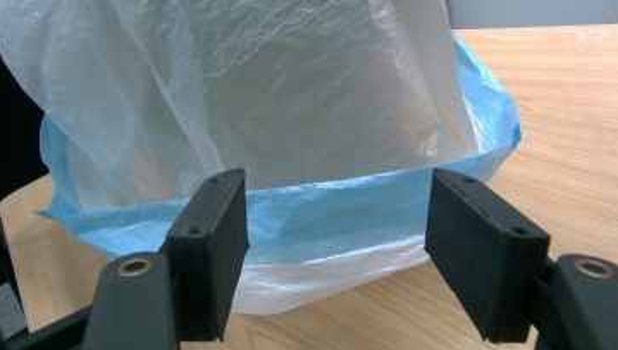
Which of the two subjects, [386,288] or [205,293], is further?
[386,288]

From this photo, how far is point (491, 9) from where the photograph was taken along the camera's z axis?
1687mm

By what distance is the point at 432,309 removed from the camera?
0.619 feet

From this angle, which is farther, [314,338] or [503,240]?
[314,338]

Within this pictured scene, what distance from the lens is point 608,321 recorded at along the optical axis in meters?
0.056

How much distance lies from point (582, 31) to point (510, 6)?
1.450m

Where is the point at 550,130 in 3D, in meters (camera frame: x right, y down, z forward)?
(0.183, -0.034, 0.285)

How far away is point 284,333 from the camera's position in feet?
0.650

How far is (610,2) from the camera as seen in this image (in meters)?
1.389

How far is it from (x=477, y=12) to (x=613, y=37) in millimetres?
1547

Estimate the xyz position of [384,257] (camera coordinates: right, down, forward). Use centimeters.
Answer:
(2.8, 3.1, 14.0)

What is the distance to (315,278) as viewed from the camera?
140mm

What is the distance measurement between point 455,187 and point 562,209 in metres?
0.167

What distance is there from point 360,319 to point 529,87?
283 mm

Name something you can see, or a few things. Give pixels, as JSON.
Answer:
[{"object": "blue band", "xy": [355, 206]}]

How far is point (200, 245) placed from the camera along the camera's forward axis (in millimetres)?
74

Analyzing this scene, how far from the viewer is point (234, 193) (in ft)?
0.310

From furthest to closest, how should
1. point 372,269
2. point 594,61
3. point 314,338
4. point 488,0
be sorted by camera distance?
point 488,0 > point 594,61 > point 314,338 > point 372,269
